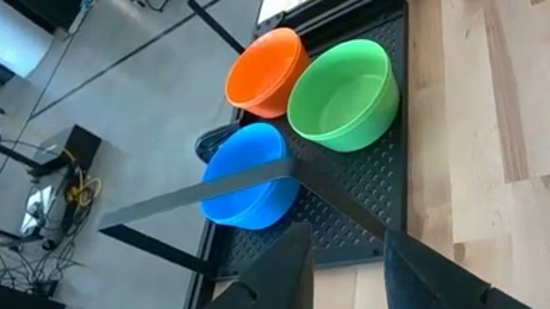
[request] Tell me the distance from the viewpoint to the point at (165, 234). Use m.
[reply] 2.26 m.
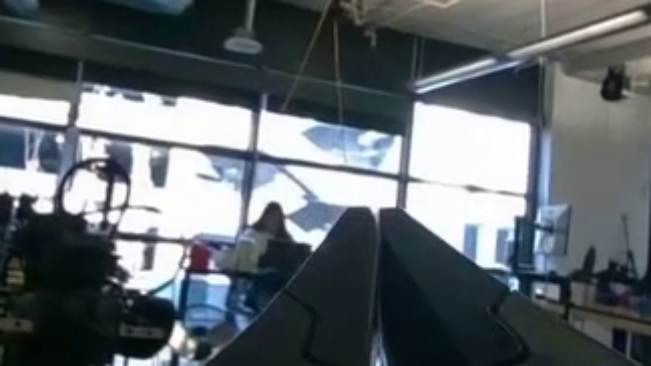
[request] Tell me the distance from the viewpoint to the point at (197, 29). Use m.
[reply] 5.31 m.
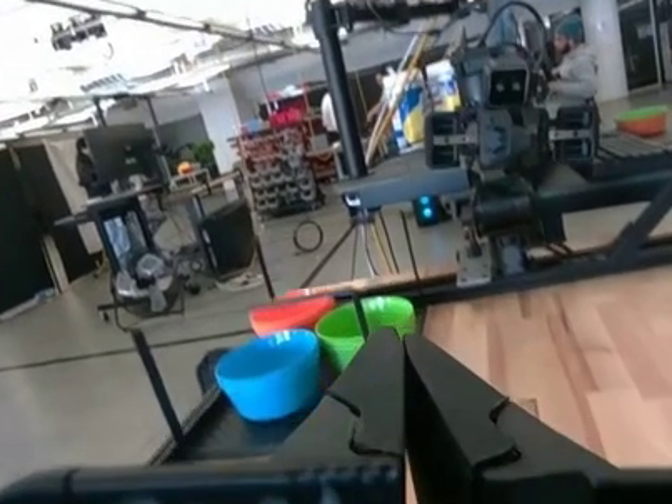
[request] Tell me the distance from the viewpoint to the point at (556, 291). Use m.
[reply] 0.59 m.
